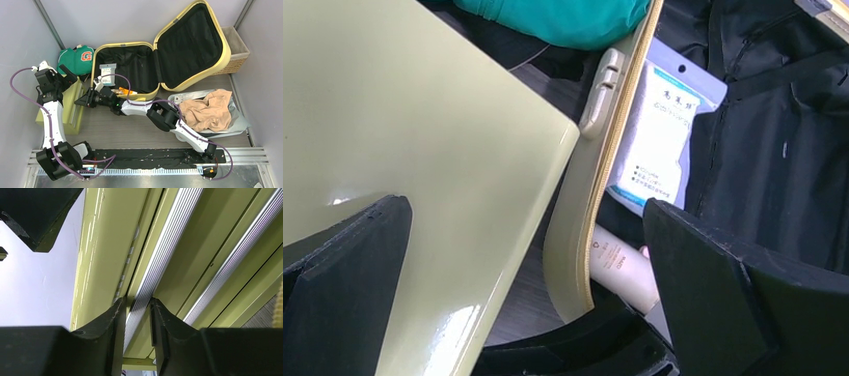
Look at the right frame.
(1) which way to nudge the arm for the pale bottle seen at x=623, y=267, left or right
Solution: right
